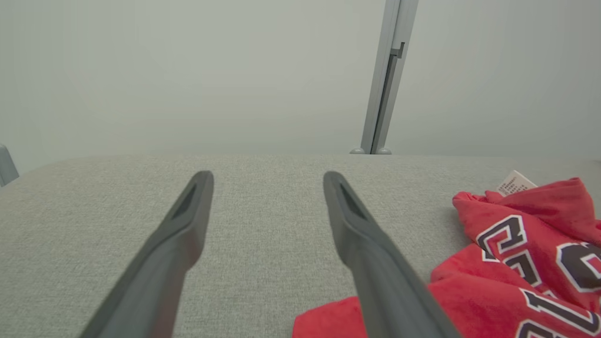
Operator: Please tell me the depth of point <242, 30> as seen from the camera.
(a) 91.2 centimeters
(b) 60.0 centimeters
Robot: b
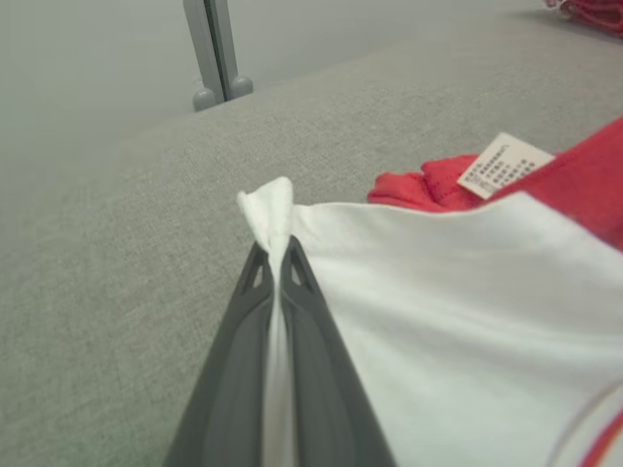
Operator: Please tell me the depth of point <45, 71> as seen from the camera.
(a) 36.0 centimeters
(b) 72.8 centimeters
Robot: a
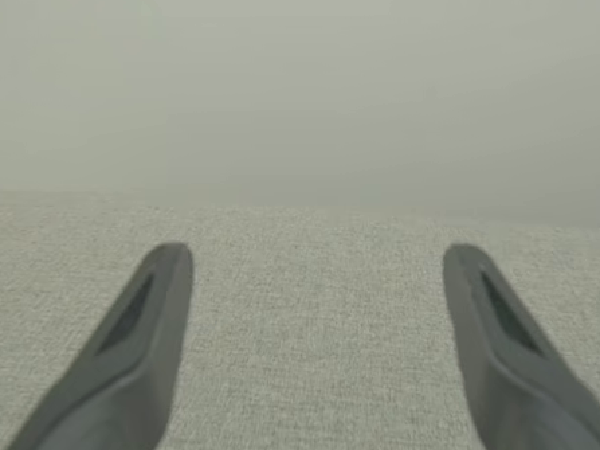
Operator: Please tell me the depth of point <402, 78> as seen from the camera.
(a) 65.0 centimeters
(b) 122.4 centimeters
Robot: a
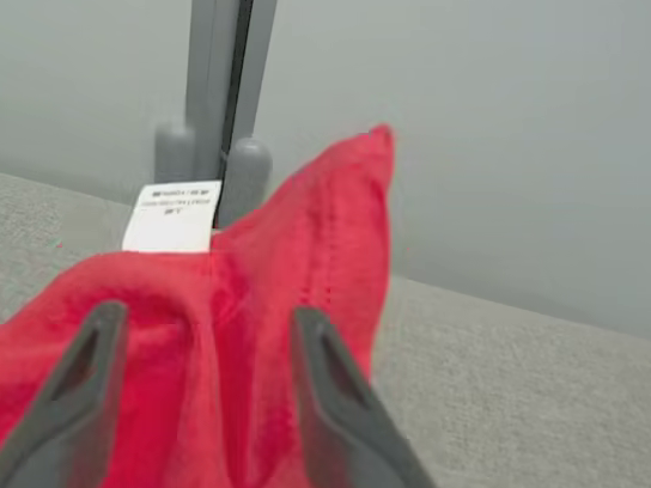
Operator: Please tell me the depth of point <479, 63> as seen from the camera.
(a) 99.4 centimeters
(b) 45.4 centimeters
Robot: b
